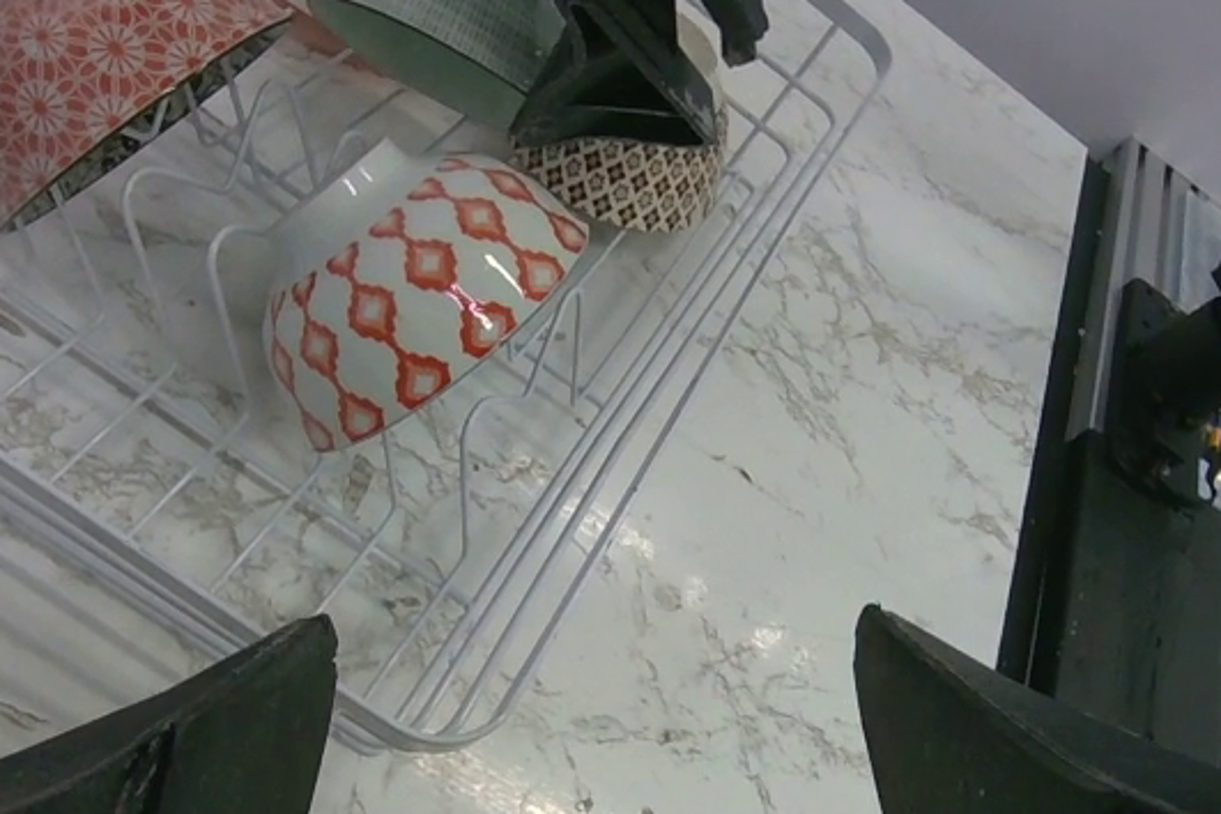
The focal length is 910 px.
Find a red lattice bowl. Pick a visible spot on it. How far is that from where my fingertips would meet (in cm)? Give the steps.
Where the fingertips would meet: at (591, 638), depth ≈ 14.9 cm
Red lattice bowl: at (426, 293), depth ≈ 24.5 cm
Ahead = object depth − fingertip depth = 24.5 − 14.9 = 9.6 cm
Right of the fingertips ≈ -4.6 cm
Down from the fingertips ≈ -8.2 cm
Total distance = √(ahead² + right² + down²) = √(9.6² + (-4.6)² + (-8.2)²) = 13.4 cm
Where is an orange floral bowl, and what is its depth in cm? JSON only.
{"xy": [83, 74], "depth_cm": 24.0}
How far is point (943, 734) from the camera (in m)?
0.109
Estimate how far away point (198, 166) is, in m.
0.376
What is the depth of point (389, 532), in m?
0.343
